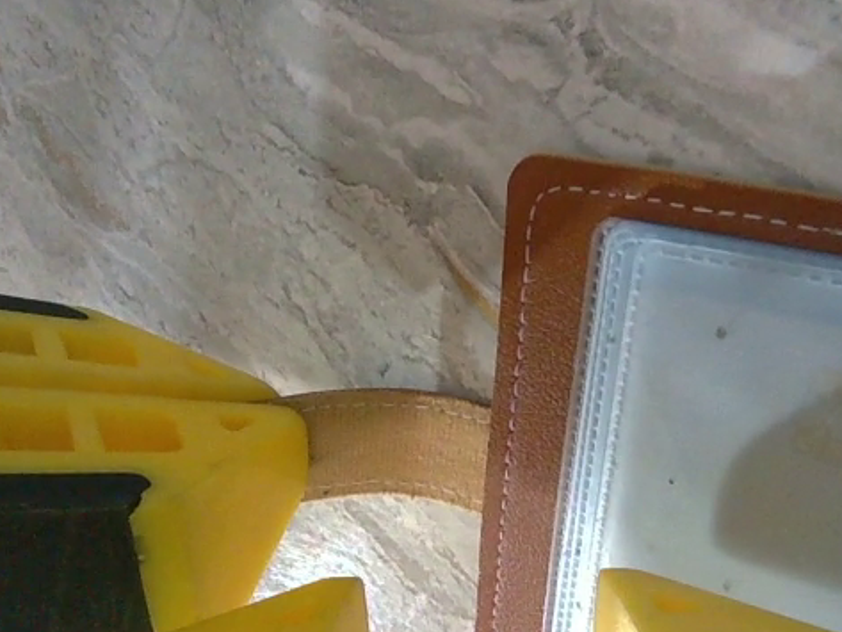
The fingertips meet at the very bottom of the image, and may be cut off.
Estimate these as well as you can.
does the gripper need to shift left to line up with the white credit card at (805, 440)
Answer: Nope
